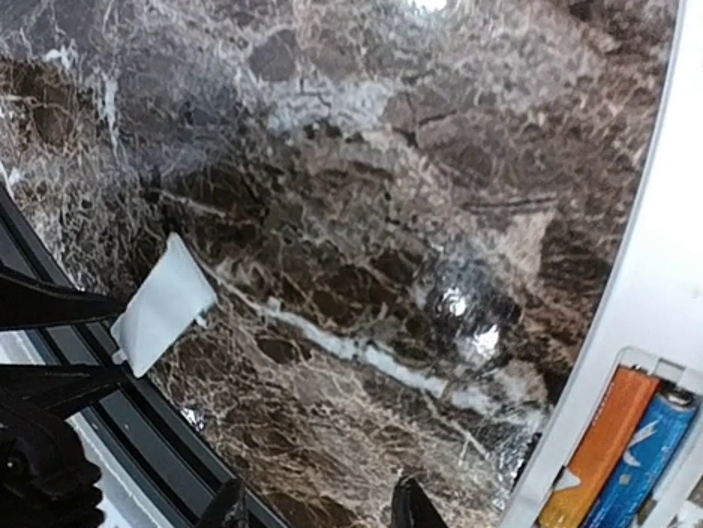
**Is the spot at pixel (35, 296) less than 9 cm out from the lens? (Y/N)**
N

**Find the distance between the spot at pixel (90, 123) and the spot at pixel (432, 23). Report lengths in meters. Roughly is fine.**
0.14 m or so.

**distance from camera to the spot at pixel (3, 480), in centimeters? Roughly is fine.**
Depth: 6 cm.

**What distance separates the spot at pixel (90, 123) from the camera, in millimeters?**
That's 181 mm.

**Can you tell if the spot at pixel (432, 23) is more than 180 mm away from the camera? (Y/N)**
N

